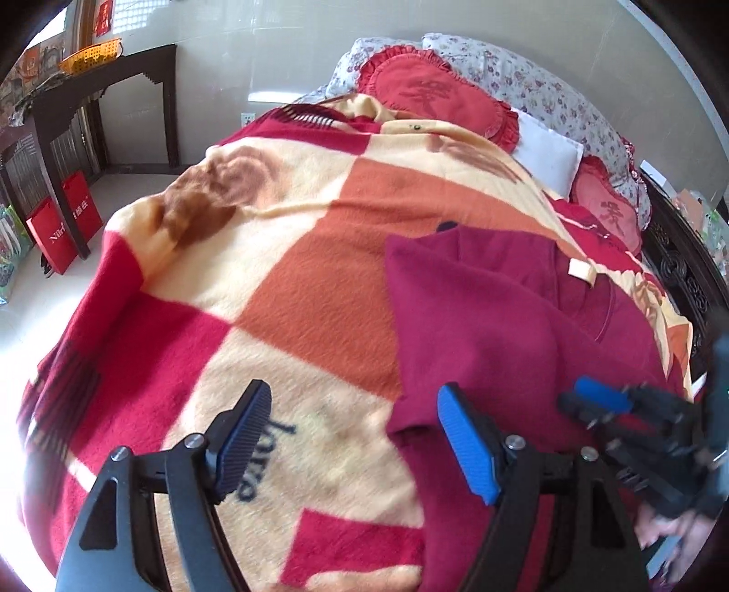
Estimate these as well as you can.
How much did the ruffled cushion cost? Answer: Can't tell from a photo.
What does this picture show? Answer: It shows grippers near a dark red garment spread on a bed with a colorful checked blanket.
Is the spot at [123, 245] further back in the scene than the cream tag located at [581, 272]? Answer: No.
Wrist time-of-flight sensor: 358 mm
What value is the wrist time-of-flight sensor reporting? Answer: The wrist time-of-flight sensor reads 358 mm.
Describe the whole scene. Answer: A bed with a checked fleece blanket in cream, orange and red fills most of the view, with a dark red garment lying on it and pillows at the far end. Black gripper jaws with blue pads reach in from the bottom, and another gripper is partly visible at the right. Behind the bed are a pale wall, a dark wooden table and a red bag on the floor.
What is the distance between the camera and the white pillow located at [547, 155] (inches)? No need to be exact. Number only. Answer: 21
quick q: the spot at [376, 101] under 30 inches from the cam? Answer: Yes.
